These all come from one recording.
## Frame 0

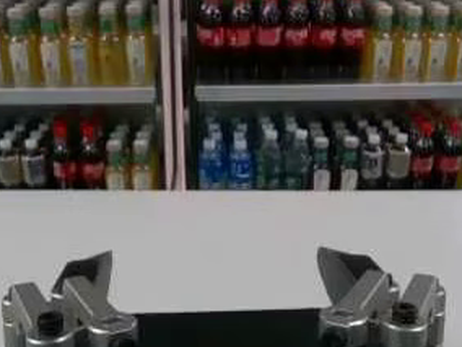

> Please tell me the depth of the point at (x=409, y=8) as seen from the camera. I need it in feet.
4.4 ft
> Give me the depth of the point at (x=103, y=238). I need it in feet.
1.6 ft
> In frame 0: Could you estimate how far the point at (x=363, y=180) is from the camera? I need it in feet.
4.8 ft
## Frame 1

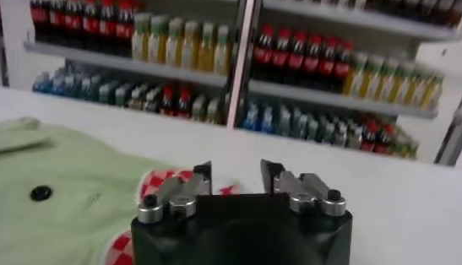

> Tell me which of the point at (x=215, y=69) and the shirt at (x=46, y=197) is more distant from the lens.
the point at (x=215, y=69)
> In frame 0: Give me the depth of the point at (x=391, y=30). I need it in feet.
4.5 ft
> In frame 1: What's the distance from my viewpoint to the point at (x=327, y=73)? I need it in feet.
4.0 ft
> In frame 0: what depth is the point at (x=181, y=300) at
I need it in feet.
1.3 ft
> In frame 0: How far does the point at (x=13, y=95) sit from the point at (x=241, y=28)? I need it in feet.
1.9 ft
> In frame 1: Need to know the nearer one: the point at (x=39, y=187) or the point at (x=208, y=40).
the point at (x=39, y=187)
